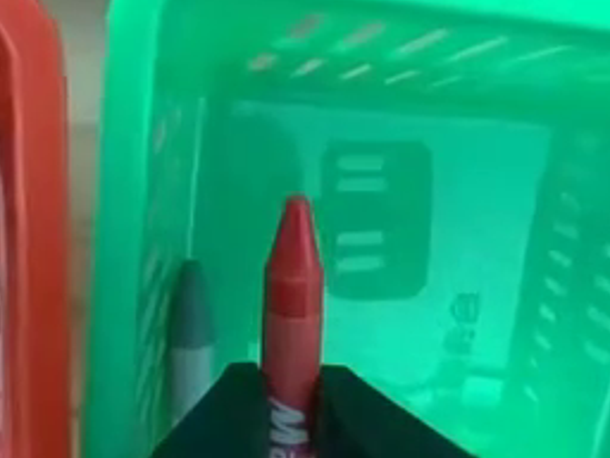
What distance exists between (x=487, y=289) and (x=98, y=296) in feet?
0.295

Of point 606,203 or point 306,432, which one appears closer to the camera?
point 306,432

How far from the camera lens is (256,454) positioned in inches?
3.07

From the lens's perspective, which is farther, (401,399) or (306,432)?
(401,399)

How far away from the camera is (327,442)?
0.095 meters

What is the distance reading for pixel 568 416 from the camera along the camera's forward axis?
155 millimetres

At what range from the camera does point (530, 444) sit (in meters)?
0.155

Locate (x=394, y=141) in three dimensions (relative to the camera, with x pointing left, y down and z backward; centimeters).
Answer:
(-1.5, -1.5, -13.5)

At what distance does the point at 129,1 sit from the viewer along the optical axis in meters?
0.067

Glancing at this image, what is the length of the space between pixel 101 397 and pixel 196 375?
0.174 feet

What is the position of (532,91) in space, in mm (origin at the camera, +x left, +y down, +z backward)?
(-35, -21, -124)

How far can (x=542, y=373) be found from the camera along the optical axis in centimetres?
15.2

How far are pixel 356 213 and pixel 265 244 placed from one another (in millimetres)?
17

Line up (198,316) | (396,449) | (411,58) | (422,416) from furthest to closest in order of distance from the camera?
(422,416)
(198,316)
(411,58)
(396,449)

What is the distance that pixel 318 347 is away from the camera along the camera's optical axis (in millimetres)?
102

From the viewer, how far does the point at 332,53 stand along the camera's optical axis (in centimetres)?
10.1

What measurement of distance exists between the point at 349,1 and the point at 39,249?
3.7 centimetres
